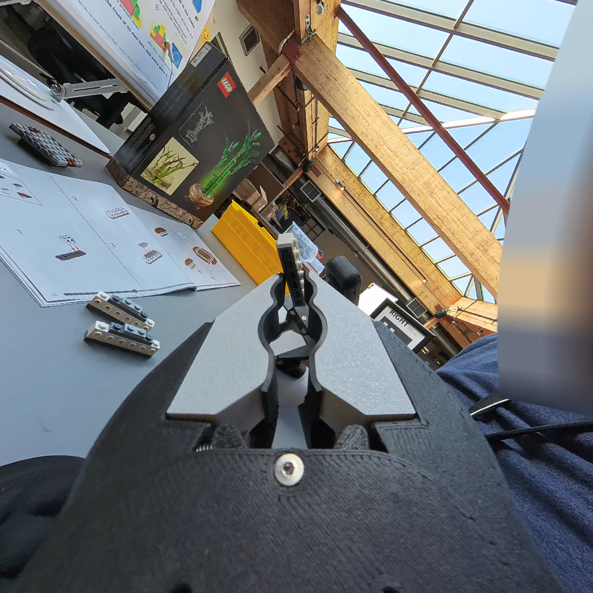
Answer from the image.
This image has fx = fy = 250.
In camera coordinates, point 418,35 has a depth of 433.6 cm.
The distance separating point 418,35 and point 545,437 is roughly 651.7 cm.
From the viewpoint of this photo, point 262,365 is 7.8 cm away.
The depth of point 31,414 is 12.5 cm.
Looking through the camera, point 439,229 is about 439.2 cm away.
